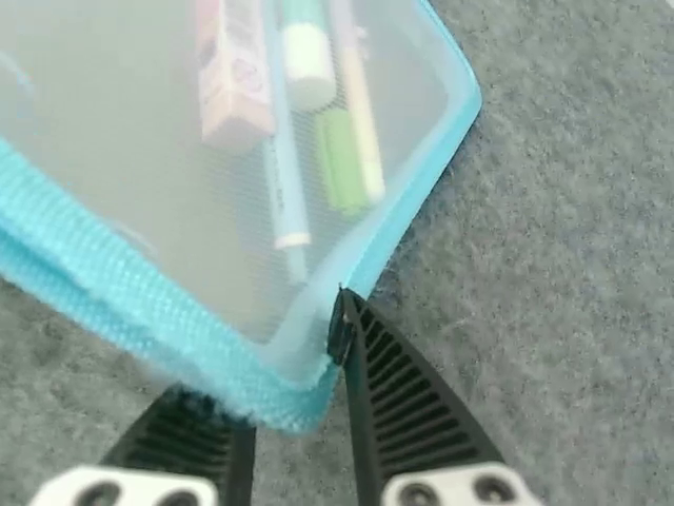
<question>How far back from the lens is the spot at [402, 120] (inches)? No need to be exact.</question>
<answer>~8 inches.</answer>
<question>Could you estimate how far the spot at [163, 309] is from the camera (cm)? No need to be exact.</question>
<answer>~9 centimetres.</answer>
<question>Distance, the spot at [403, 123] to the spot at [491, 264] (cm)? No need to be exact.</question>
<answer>~7 centimetres.</answer>
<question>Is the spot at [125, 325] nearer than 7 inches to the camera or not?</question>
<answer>Yes.</answer>
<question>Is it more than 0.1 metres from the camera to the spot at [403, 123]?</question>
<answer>Yes.</answer>
